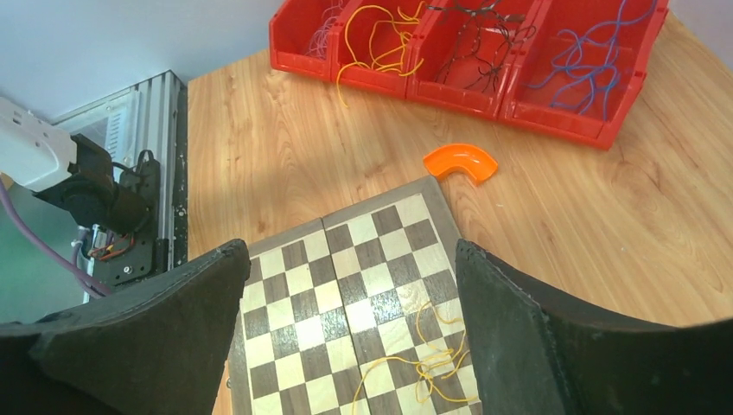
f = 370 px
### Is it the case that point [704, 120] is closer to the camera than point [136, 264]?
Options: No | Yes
Yes

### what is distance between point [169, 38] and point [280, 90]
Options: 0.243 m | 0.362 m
0.243 m

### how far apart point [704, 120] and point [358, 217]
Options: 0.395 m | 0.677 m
0.395 m

